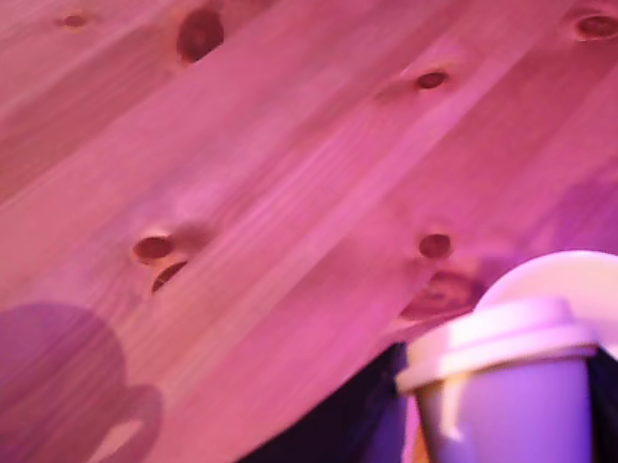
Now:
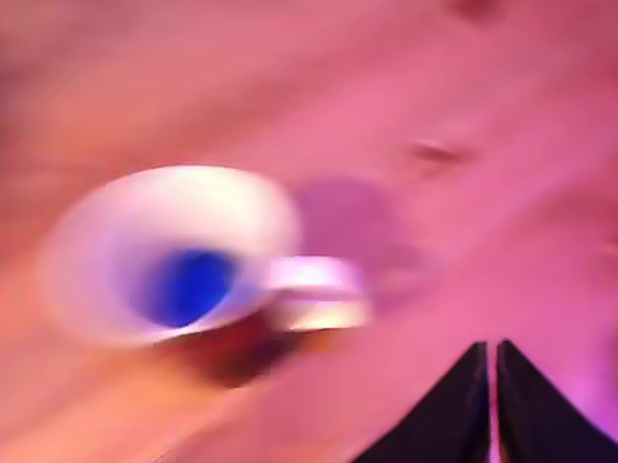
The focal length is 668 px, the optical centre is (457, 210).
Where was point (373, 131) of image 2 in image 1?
[69, 228]
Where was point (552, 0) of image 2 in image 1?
[297, 13]
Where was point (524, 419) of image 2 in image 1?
on the gripper
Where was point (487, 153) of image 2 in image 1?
[229, 228]
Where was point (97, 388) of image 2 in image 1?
out of view
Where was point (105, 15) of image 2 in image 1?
out of view
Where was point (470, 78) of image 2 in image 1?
[199, 131]
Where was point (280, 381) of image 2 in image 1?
out of view
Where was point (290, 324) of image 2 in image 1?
out of view
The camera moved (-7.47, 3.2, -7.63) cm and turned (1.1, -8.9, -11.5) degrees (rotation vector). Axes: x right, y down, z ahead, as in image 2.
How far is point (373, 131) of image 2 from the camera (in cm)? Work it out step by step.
Same point in image 1: (69, 228)
Lens distortion: small
Corrected for the turn = (69, 228) rotated by (-1.1, 8.9, 11.5) degrees = (199, 177)
Parallax in x = 199 − 373 = -174 px
Pixels from centre = 199 − 457 = -258 px
Depth = (focal length × move right − pixels from centre × move ahead) ÷ parallax = (668 × (-7.47) − (-258) × (-7.63)) ÷ (-174) = (-4989.96 − 1968.54) ÷ (-174) = -6958.5 ÷ (-174) = 40.0 cm
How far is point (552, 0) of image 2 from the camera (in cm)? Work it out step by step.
Same point in image 1: (297, 13)
Lens distortion: small
Corrected for the turn = (297, 13) rotated by (-1.1, 8.9, 11.5) degrees = (443, 14)
Parallax in x = 443 − 552 = -109 px
Pixels from centre = 443 − 457 = -14 px
Depth = (focal length × move right − pixels from centre × move ahead) ÷ parallax = (668 × (-7.47) − (-14) × (-7.63)) ÷ (-109) = (-4989.96 − 106.82) ÷ (-109) = -5096.78 ÷ (-109) = 46.8 cm
